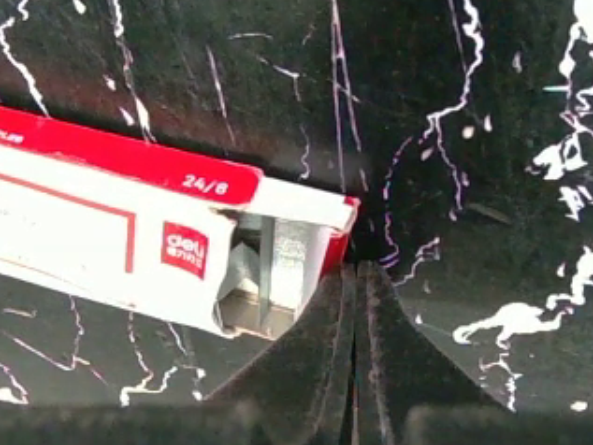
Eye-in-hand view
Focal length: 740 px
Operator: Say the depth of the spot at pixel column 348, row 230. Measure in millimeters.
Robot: ~136 mm
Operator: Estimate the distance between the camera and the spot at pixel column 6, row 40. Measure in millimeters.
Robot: ~137 mm
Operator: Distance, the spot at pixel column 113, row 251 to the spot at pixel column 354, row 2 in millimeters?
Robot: ~70 mm
